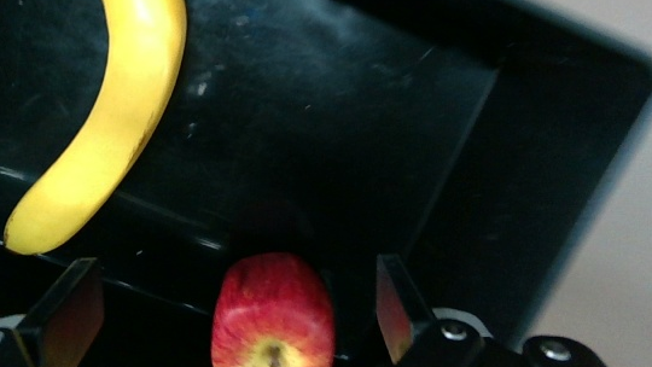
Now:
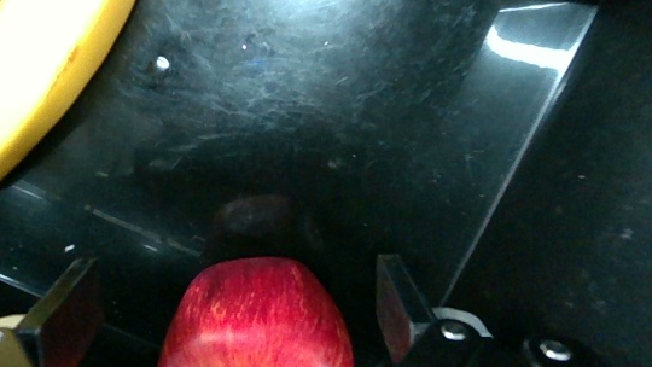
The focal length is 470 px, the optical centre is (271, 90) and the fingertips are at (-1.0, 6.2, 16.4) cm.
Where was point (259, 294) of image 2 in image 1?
[272, 281]
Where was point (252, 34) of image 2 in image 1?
[256, 103]
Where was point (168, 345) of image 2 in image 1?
[218, 315]
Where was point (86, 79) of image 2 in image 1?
[145, 145]
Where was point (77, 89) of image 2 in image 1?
[139, 152]
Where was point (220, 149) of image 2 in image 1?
[238, 181]
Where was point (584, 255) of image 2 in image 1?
[474, 248]
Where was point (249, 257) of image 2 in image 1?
[263, 253]
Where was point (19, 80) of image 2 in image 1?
[109, 158]
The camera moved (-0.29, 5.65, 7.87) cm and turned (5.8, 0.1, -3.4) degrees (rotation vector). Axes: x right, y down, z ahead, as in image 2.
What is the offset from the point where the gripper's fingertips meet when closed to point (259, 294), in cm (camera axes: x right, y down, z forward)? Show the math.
Same point in image 1: (272, 281)
Lens distortion: small
Corrected for the turn = (272, 281) rotated by (-5.8, -0.1, 3.4) degrees = (258, 339)
Disparity in y = 339 − 294 = 45 px
Pixels from centre = 339 − 90 = 249 px
Depth = (focal length × move down − pixels from centre × move ahead) / disparity = (470 × 5.65 − 249 × 7.87) / 45 = (2655.5 − 1959.63) / 45 = 695.87 / 45 = 15.5 cm
Right of the camera = (x − centre x) × depth / focal length = (259 − 271) × 15.5 / 470 = -0.4 cm
Down from the camera = (y − centre y) × depth / focal length = (294 − 90) × 15.5 / 470 = 6.7 cm
Offset = (right, down, depth) − fingertips = (-0.4, 6.7, 15.5) − (-1.0, 6.2, 16.4) = (0.6, 0.5, -0.9) cm
Between the fingers? yes
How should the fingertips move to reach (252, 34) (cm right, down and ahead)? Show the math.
Same point in image 1: (256, 103)
Lens distortion: small
Corrected for the turn = (256, 103) rotated by (-5.8, -0.1, 3.4) degrees = (253, 150)
Disparity in y = 150 − 34 = 116 px
Pixels from centre = 150 − 90 = 60 px
Depth = (focal length × move down − pixels from centre × move ahead) / disparity = (470 × 5.65 − 60 × 7.87) / 116 = (2655.5 − 472.2) / 116 = 2183.3 / 116 = 18.8 cm
Right of the camera = (x − centre x) × depth / focal length = (252 − 271) × 18.8 / 470 = -0.8 cm
Down from the camera = (y − centre y) × depth / focal length = (34 − 90) × 18.8 / 470 = -2.2 cm
Offset = (right, down, depth) − fingertips = (-0.8, -2.2, 18.8) − (-1.0, 6.2, 16.4) = (0.2, -8.4, 2.4) cm
Between the fingers? no
